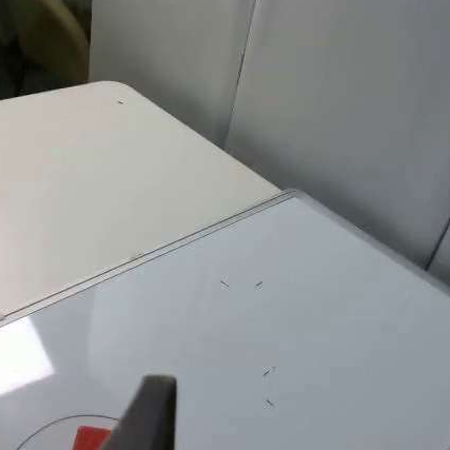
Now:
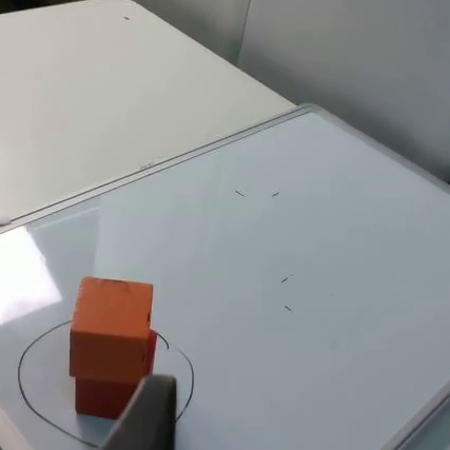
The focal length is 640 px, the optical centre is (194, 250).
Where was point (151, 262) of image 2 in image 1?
[139, 356]
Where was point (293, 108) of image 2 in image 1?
[277, 193]
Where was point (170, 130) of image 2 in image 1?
[160, 217]
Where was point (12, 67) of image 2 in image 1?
[10, 156]
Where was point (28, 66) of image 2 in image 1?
[26, 155]
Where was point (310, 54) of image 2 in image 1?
[293, 142]
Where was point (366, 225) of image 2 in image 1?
[346, 314]
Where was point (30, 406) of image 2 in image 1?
out of view
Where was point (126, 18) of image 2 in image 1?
[120, 102]
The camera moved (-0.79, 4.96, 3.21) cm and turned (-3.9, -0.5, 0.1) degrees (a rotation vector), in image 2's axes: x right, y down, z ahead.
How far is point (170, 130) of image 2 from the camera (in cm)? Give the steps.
Match in image 1: (160, 217)
Lens distortion: small
With the camera's turn undone = (160, 217) rotated by (3.9, 0.5, -0.1) degrees = (165, 173)
Disparity in y = 173 - 130 = 43 px
Pixels from centre = 173 - 250 = -77 px
Depth = (focal length × move down - pixels from centre × move ahead) / disparity = (640 × 4.96 - (-77) × 3.21) / 43 = (3174.4 - (-247.17)) / 43 = 3421.57 / 43 = 79.6 cm
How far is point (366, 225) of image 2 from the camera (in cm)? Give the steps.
Match in image 1: (346, 314)
Lens distortion: small
With the camera's turn undone = (346, 314) rotated by (3.9, 0.5, -0.1) degrees = (351, 270)
Disparity in y = 270 - 225 = 45 px
Pixels from centre = 270 - 250 = 20 px
Depth = (focal length × move down - pixels from centre × move ahead) / disparity = (640 × 4.96 - 20 × 3.21) / 45 = (3174.4 - 64.2) / 45 = 3110.2 / 45 = 69.1 cm
